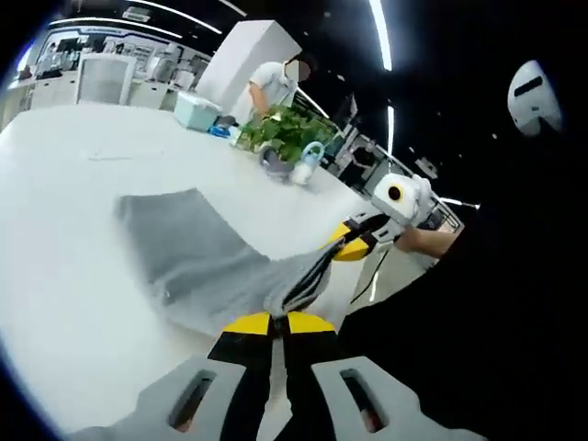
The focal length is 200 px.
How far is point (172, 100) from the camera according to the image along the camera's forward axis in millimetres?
1910

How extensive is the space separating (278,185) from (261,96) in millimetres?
1063

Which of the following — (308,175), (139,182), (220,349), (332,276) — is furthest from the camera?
(308,175)

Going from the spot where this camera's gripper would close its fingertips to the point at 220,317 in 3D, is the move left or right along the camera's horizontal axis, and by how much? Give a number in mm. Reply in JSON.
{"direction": "left", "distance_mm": 72}

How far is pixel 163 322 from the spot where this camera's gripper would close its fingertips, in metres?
0.147

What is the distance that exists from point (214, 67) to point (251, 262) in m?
3.965

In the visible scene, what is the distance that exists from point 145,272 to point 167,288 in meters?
0.039

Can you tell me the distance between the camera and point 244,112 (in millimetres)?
1463

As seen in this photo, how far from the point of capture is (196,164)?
1.600 ft

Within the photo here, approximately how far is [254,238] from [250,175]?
0.334 metres

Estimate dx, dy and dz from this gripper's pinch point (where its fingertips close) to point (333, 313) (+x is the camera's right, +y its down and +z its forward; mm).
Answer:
(91, 114, 197)

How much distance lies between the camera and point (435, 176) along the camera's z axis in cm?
405.7

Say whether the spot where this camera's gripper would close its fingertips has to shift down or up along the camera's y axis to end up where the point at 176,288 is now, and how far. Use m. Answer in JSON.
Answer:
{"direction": "down", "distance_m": 0.026}

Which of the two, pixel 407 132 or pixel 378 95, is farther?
pixel 407 132

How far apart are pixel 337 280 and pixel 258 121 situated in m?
0.746

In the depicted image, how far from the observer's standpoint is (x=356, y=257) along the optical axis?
246mm

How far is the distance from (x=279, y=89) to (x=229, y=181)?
4.406ft

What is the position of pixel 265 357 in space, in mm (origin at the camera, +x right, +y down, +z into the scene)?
(-8, 54, 65)

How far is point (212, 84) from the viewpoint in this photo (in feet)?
8.692

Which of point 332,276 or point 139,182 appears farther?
point 332,276

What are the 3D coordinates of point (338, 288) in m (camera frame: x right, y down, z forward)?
(0.114, 0.141, 0.392)

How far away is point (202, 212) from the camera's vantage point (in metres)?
0.316

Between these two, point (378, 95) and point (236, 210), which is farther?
point (378, 95)

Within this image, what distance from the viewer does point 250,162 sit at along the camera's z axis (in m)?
0.759

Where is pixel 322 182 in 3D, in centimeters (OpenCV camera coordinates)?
(22.8, -25.8, 119.1)

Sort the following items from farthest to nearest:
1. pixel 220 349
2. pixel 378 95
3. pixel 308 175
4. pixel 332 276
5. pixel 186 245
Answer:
pixel 378 95
pixel 308 175
pixel 332 276
pixel 186 245
pixel 220 349

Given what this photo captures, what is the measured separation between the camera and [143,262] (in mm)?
193
